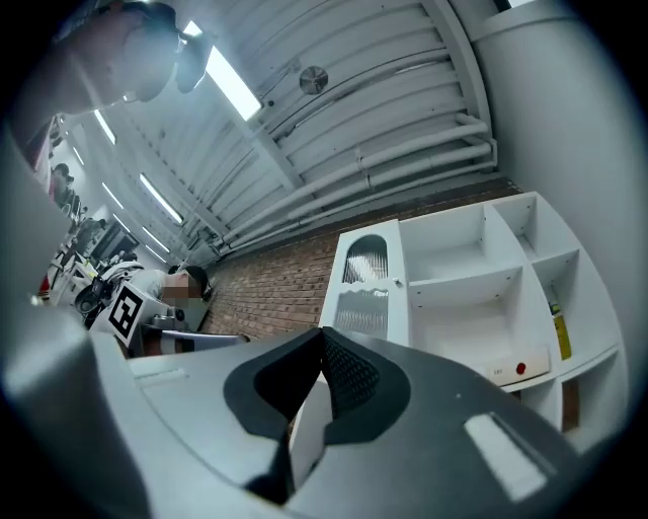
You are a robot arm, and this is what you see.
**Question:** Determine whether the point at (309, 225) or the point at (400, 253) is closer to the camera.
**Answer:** point at (400, 253)

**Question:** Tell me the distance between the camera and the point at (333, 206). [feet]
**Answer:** 4.7

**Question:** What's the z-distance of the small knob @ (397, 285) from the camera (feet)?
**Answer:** 1.5

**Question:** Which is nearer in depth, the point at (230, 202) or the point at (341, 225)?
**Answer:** point at (341, 225)

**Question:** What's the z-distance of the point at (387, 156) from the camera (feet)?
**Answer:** 3.0

